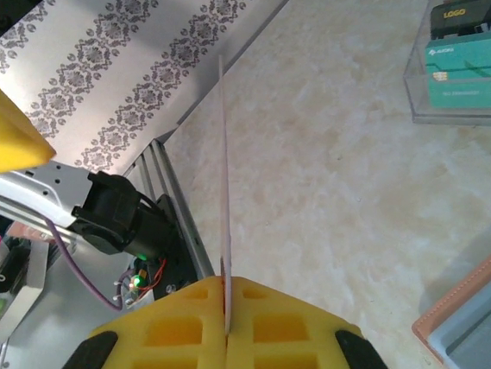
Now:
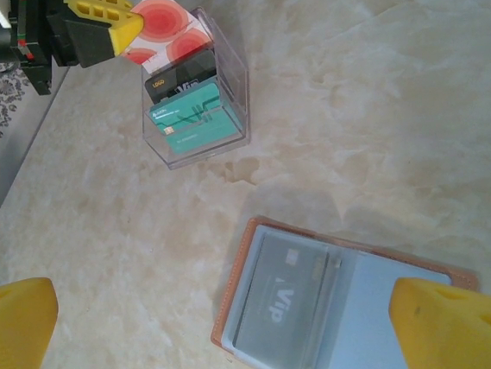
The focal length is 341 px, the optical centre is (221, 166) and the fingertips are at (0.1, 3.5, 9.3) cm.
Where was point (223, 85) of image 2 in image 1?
out of view
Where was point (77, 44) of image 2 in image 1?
out of view
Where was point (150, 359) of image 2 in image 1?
[323, 302]
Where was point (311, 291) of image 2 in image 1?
out of view
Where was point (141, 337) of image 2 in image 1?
[318, 277]
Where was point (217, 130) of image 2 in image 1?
out of view
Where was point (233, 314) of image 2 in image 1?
[459, 319]
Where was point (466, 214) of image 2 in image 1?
out of view
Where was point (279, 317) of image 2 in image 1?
out of view
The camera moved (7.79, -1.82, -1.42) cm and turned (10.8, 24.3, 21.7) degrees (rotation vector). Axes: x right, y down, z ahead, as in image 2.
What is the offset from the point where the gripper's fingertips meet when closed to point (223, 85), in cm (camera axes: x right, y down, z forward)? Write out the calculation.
Same point in image 1: out of view, so can't triangulate
Estimated depth ≈ 31.9 cm
Right of the camera ≈ 0.1 cm
Down from the camera ≈ -7.7 cm
From the fingertips = (right, down, depth) - fingertips = (0.1, -7.7, 31.9) - (0.1, 3.5, 9.3) = (0.0, -11.2, 22.6) cm
Is that point where the fingertips would close? no
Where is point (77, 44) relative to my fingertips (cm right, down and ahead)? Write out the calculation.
Same point in image 1: out of view, so can't triangulate
Estimated depth ≈ 28.3 cm
Right of the camera ≈ -12.1 cm
Down from the camera ≈ -10.3 cm
From the fingertips = (right, down, depth) - fingertips = (-12.1, -10.3, 28.3) - (0.1, 3.5, 9.3) = (-12.2, -13.8, 19.0) cm
Is that point where the fingertips would close? no
